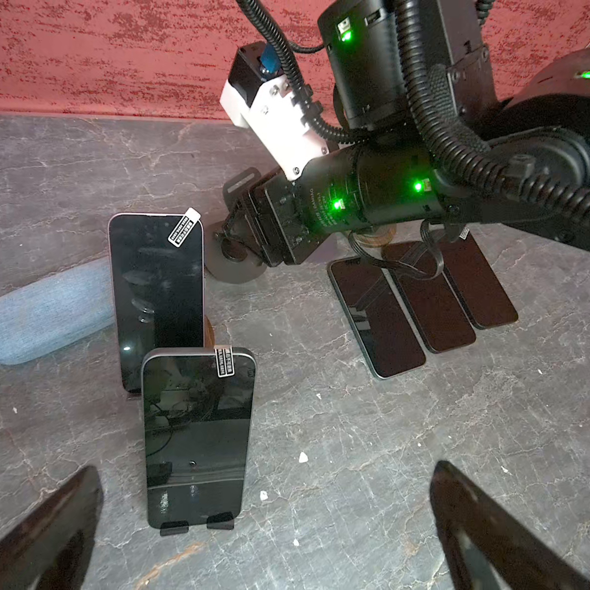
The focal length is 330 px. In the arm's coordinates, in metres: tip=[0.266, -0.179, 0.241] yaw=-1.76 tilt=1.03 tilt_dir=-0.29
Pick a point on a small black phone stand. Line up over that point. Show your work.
Small black phone stand: at (220, 521)
Where the gripper would land: (221, 503)
Offset right in the image ≈ 0.001 m
Offset up in the image ≈ -0.011 m
Image right, in the arm's axes = (cos(yaw), sin(yaw)) = (cos(-1.76), sin(-1.76)) = (-0.188, -0.982)
Image up, in the arm's axes = (-sin(yaw), cos(yaw)) = (0.982, -0.188)
Move = offset right · image right + offset up · image up = 0.001 · (-0.188, -0.982) + (-0.011) · (0.982, -0.188) = (-0.011, 0.001) m
Goal = tip + move = (0.266, -0.179) + (-0.011, 0.001) = (0.255, -0.178) m
Length of the move = √((-0.011)² + 0.001²) = 0.011 m
Lined up before moving (within 0.02 m)? 0.011 < 0.02, so yes
